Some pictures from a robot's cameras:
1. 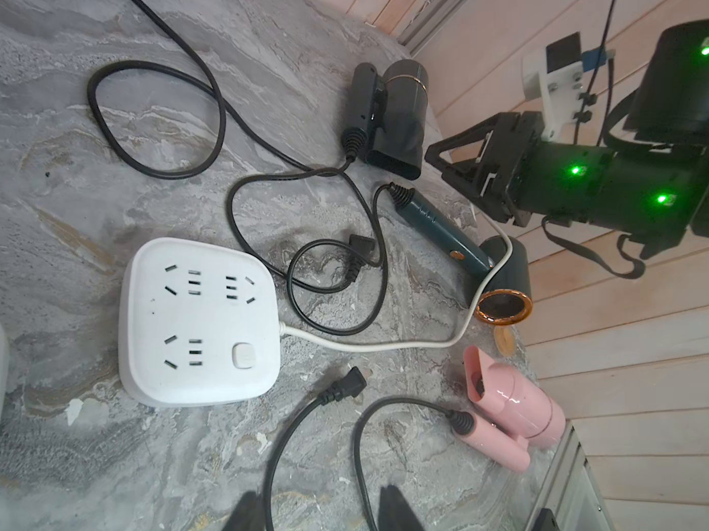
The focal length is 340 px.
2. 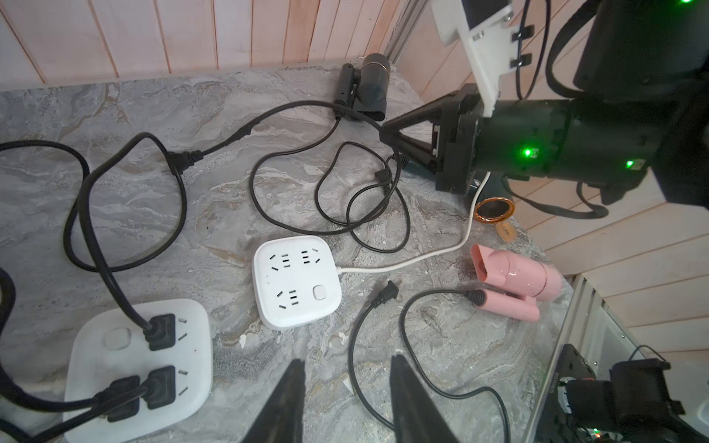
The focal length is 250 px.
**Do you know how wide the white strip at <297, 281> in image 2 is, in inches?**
around 3.9 inches

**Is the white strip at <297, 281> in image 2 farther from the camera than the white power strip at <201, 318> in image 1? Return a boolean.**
true

